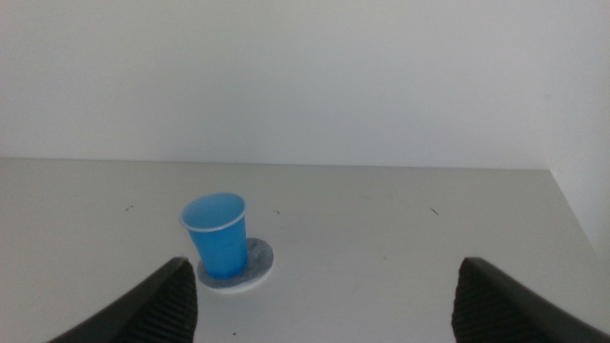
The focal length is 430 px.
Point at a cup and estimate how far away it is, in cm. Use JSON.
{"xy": [213, 218], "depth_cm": 48.8}
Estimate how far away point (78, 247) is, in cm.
55.9
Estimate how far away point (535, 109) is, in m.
0.576
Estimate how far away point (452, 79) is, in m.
0.577
